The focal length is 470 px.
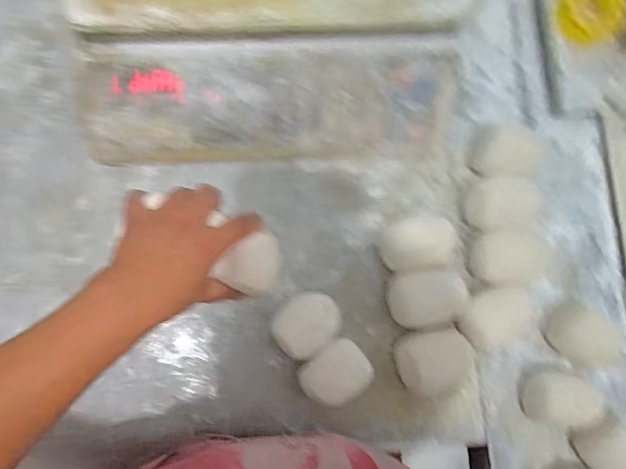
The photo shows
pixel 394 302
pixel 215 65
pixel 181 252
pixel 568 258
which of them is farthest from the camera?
pixel 568 258

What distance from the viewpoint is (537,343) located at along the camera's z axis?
1.558ft

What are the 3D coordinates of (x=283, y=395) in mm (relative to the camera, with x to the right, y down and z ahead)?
(-28, 150, 423)

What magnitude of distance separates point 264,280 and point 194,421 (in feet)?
0.48

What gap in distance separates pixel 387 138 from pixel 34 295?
36.4cm

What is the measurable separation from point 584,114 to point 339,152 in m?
0.25

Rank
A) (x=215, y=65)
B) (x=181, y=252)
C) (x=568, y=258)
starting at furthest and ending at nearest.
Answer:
(x=568, y=258), (x=215, y=65), (x=181, y=252)

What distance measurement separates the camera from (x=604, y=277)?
1.673 feet

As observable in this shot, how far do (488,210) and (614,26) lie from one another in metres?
0.23

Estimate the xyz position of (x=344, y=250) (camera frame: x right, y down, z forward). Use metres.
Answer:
(0.028, 0.017, 0.463)

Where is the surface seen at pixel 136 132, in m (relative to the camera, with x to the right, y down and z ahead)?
(-0.161, -0.092, 0.417)

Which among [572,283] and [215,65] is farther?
[572,283]

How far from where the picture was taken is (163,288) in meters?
0.35

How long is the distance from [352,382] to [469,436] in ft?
0.49

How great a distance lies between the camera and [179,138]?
42.8cm

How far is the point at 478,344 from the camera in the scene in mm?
464

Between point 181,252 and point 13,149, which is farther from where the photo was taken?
point 13,149

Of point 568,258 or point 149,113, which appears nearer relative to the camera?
point 149,113

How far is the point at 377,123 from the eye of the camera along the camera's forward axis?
1.505 ft

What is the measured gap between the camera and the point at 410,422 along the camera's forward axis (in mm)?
447

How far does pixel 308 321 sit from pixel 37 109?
0.33 m

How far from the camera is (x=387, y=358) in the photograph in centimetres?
44.7

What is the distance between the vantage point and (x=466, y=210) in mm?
490
